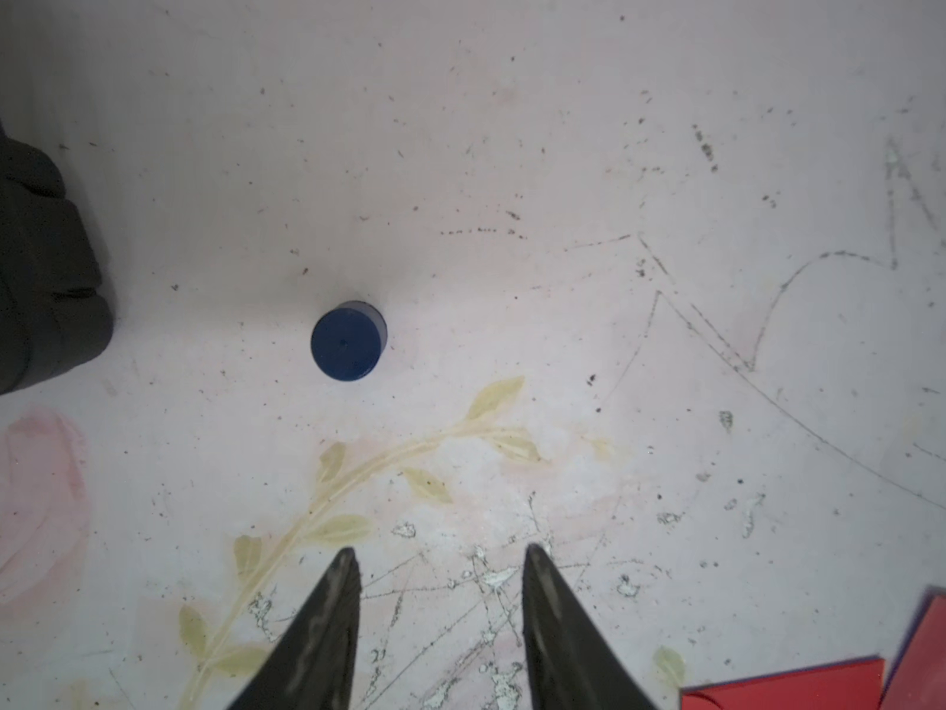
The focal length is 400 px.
Question: If the red envelope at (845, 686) is tapped gently on its right side as the camera sees it, so it shifts a bit, are the small dark blue plastic cap at (348, 338) and the red envelope further apart or closer together afterwards?
[A] closer together [B] further apart
Answer: A

Question: Suppose the robot is aiming for the small dark blue plastic cap at (348, 338) but is positioned above the red envelope by mistake. To fix this, should it move left or right?
[A] left [B] right
Answer: A

